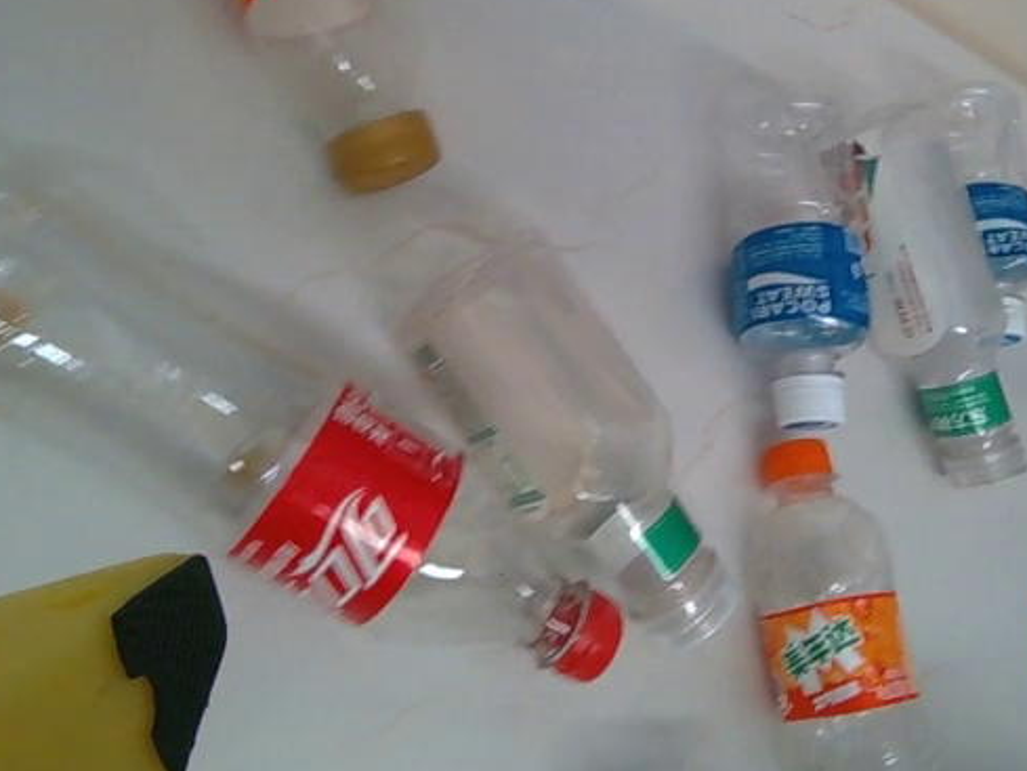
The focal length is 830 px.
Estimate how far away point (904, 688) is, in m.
0.32
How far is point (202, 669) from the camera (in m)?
0.09
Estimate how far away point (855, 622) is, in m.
0.33
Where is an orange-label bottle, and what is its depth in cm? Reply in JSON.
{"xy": [834, 635], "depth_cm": 32.5}
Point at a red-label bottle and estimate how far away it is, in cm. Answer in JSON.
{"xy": [351, 501], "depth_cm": 23.4}
